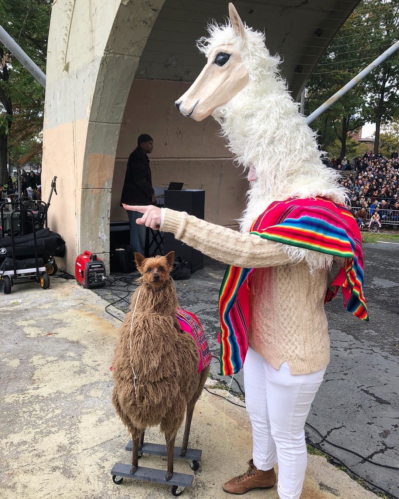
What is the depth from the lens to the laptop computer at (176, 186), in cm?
774.6
